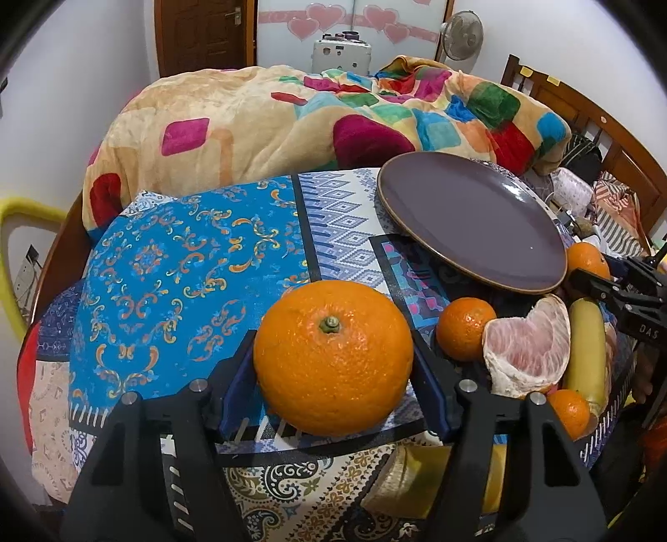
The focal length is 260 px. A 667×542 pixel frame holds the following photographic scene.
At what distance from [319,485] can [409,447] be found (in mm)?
46

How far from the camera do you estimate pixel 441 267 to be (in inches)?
6.80

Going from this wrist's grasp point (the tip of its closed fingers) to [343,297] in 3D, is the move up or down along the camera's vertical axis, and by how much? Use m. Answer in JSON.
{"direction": "up", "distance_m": 0.024}

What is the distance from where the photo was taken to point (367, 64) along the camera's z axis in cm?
121.4

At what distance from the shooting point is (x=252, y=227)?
18.7 centimetres

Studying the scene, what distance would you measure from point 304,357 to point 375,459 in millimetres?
71

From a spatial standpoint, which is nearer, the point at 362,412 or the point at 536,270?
the point at 362,412

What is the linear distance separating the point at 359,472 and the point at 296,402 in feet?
0.19

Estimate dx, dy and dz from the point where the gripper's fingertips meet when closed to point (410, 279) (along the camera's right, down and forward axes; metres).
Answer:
(0.050, -0.028, 0.033)

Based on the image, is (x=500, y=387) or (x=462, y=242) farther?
(x=462, y=242)

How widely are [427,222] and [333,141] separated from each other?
247 mm

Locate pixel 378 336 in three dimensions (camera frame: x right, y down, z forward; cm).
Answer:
(1.5, 2.3, 8.4)

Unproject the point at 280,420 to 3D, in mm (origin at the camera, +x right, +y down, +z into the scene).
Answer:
(-26, 74, 108)

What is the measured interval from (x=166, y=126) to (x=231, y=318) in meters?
0.45

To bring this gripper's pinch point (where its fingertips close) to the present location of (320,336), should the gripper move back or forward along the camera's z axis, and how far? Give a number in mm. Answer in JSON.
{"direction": "back", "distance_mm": 48}

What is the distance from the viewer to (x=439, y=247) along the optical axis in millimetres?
163

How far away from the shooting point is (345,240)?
18.4cm

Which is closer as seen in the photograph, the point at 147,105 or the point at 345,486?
the point at 345,486

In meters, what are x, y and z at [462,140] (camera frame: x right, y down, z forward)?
(0.282, -0.283, 0.463)

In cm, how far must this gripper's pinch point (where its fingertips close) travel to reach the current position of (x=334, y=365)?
5.3

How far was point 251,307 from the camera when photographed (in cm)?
14.7

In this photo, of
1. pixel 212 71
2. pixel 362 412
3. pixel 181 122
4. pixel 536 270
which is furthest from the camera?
pixel 212 71

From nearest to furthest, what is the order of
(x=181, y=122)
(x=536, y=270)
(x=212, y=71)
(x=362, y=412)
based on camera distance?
1. (x=362, y=412)
2. (x=536, y=270)
3. (x=181, y=122)
4. (x=212, y=71)

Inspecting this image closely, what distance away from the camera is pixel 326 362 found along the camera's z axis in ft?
0.26

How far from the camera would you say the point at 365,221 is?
19.5 cm

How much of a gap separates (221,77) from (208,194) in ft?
2.19

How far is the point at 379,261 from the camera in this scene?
0.17 metres
